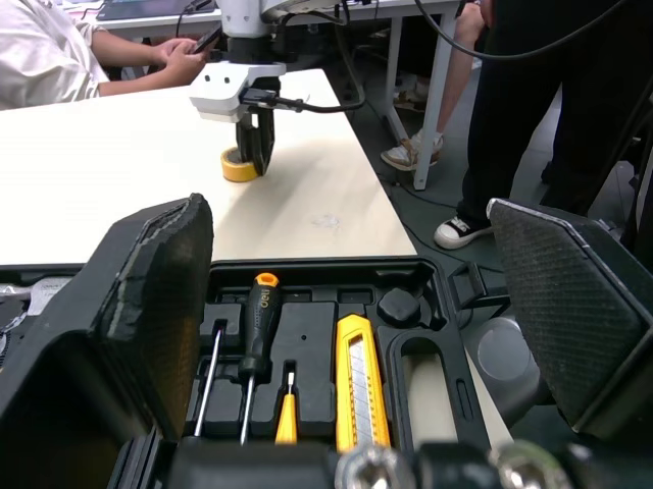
### For this image, determine the depth of the spot at x=531, y=287. Use centimeters. Digits only.
8.3

### For this image, determine the depth of the spot at x=579, y=238. Use centimeters. Digits only.
7.0

### For this image, determine the depth of the spot at x=47, y=274. Use centimeters. Digits only.
32.4

